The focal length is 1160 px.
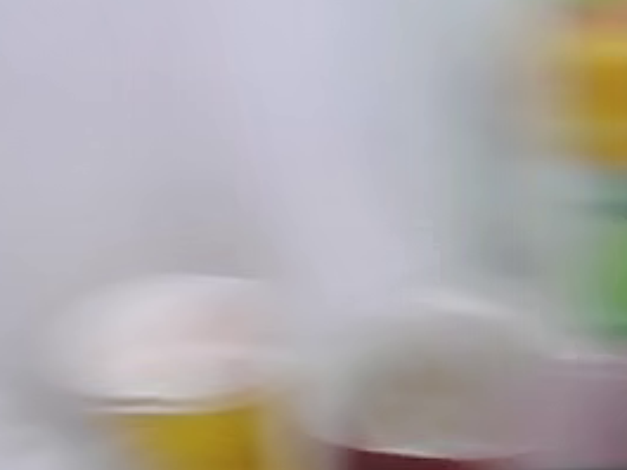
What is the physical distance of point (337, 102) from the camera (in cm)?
49.4

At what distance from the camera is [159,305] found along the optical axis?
0.427 metres

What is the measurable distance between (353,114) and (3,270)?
15.7cm

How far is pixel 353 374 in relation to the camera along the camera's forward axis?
1.204ft

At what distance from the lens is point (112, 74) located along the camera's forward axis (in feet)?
1.465

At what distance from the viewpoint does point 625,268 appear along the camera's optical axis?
48.3 centimetres

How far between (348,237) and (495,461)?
216mm

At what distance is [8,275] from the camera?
462 mm

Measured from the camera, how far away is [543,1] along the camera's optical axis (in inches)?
20.26

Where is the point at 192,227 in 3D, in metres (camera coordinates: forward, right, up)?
(0.489, -0.050, 0.003)

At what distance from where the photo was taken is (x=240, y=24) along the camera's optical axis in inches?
18.12

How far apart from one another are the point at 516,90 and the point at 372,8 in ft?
0.293

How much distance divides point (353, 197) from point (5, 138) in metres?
0.154

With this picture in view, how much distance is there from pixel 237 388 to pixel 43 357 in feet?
0.442

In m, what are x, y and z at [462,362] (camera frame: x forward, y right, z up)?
(0.382, 0.049, -0.042)

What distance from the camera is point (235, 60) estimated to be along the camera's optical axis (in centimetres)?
46.5

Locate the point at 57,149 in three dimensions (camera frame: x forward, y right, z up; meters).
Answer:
(0.449, -0.096, 0.032)

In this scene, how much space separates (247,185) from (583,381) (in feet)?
0.915
